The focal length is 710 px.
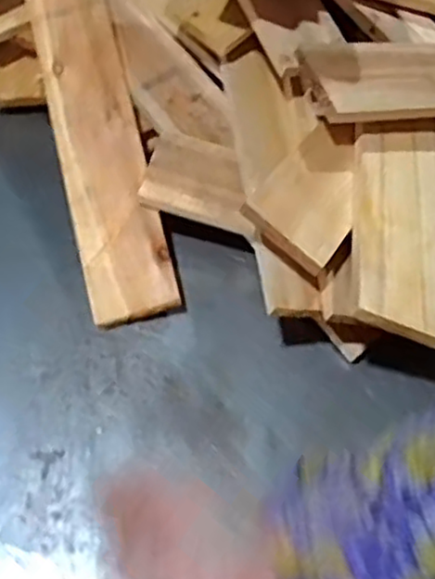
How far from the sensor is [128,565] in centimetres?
57.6

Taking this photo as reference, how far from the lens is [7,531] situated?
1.923 ft

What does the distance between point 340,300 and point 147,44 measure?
34.3 centimetres

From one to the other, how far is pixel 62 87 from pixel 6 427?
316 millimetres

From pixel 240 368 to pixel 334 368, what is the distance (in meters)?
0.084

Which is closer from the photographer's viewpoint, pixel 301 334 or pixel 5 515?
pixel 5 515

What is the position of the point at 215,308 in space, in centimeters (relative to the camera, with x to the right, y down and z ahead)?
(-0.1, 1.6, 67.5)

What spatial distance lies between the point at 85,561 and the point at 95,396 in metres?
0.126

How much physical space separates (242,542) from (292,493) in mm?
148

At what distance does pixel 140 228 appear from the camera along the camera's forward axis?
0.655 m

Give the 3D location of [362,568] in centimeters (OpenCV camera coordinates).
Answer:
(8.1, 15.2, 42.2)

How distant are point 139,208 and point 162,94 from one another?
131mm

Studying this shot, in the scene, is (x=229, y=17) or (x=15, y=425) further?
(x=229, y=17)

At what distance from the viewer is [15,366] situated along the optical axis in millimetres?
635

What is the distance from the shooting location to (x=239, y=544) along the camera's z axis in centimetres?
58.7

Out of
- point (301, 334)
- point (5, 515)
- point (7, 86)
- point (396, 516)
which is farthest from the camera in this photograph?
point (7, 86)

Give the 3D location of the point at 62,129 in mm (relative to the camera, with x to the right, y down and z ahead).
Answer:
(-150, -156, 676)

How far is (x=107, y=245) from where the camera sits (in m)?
0.656

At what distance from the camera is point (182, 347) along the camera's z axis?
659 millimetres

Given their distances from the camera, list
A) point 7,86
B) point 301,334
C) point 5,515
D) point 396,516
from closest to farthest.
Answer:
point 396,516, point 5,515, point 301,334, point 7,86

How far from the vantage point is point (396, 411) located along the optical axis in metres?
0.636

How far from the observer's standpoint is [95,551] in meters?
0.579
